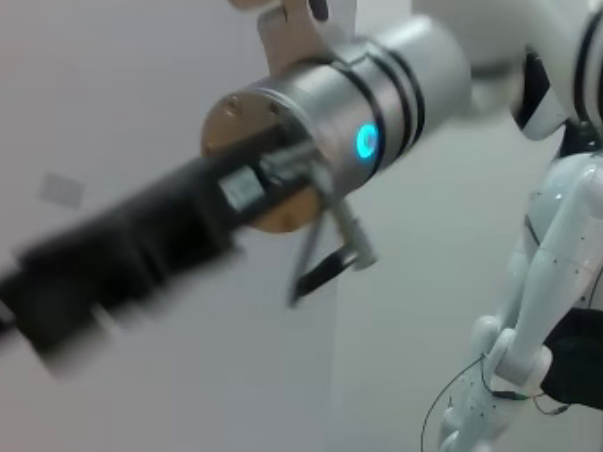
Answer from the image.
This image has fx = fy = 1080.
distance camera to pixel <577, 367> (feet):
6
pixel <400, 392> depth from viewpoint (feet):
8
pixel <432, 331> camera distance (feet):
8
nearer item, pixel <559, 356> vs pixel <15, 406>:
pixel <15, 406>
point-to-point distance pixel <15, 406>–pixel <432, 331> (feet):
6
